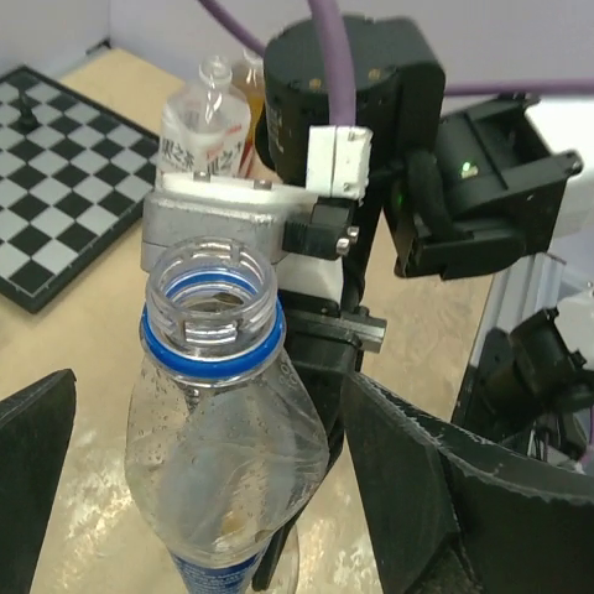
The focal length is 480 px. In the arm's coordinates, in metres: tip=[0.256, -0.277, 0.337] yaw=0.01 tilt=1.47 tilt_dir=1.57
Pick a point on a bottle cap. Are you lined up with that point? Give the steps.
Bottle cap: at (215, 71)
Where the gripper would land if lowered straight down: (206, 380)
Error right in the image ~ 0.011 m
Error up in the image ~ 0.364 m
Image right, in the arm's axes = (cos(yaw), sin(yaw)) = (cos(0.01), sin(0.01)) = (1.000, 0.010)
Image up, in the arm's axes = (-sin(yaw), cos(yaw)) = (-0.010, 1.000)
Move = error right * image right + error up * image up = 0.011 * (1.000, 0.010) + 0.364 * (-0.010, 1.000) = (0.007, 0.364) m
New position = tip + move = (0.256, -0.277) + (0.007, 0.364) = (0.263, 0.087) m
Distance to move = sqrt(0.007**2 + 0.364**2) = 0.364 m
Lined up (within 0.02 m)? 0.364 >= 0.02, so no
